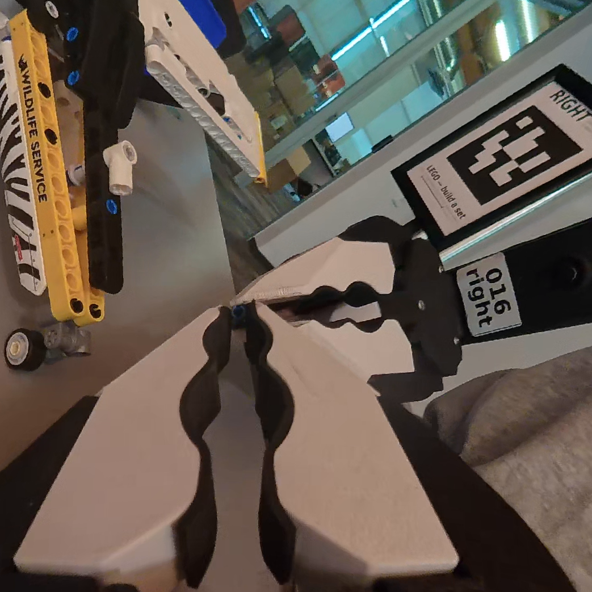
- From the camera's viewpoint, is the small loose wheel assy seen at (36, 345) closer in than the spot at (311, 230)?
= yes
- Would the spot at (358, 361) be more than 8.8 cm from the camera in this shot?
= yes
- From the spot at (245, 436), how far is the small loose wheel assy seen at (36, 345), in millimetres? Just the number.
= 154
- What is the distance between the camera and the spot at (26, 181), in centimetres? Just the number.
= 14.6
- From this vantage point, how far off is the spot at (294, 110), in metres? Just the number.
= 5.067
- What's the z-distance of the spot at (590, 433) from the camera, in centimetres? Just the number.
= 28.6
